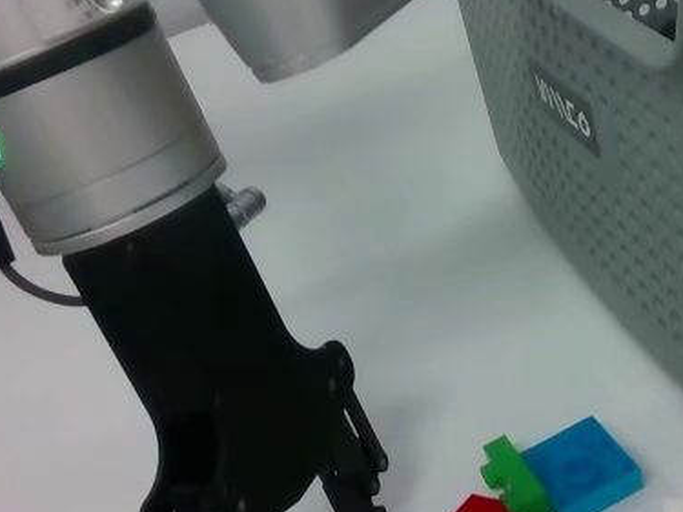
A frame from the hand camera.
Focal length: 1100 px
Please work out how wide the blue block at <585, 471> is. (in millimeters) That'd be about 29 millimeters.
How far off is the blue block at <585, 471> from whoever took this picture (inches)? I'd estimate 14.8 inches.
